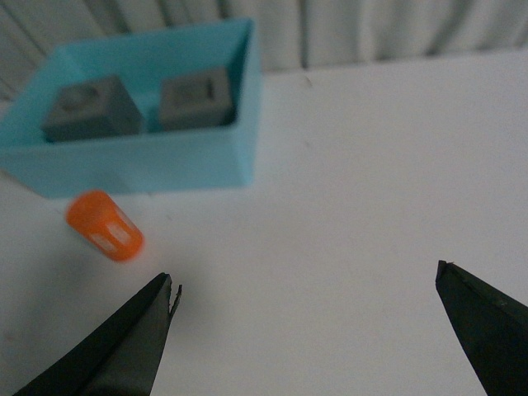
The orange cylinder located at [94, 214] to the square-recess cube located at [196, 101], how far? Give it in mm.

191 millimeters

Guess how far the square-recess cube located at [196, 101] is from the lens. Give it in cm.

42.1 centimeters

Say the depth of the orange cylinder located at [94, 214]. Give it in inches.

12.7 inches

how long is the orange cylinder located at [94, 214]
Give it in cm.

8.9 centimeters

